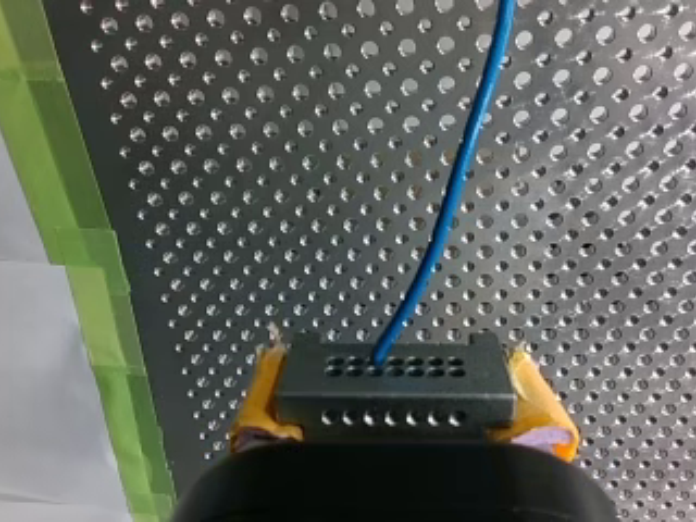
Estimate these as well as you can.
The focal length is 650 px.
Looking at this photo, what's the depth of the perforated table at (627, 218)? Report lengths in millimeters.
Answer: about 370 mm
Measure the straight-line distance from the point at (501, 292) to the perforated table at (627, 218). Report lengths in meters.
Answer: about 0.086 m
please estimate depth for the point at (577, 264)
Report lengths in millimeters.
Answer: about 388 mm
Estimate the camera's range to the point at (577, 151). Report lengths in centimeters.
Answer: about 35.7 cm
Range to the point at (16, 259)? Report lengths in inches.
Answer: about 17.7 in
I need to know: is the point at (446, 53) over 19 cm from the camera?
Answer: yes
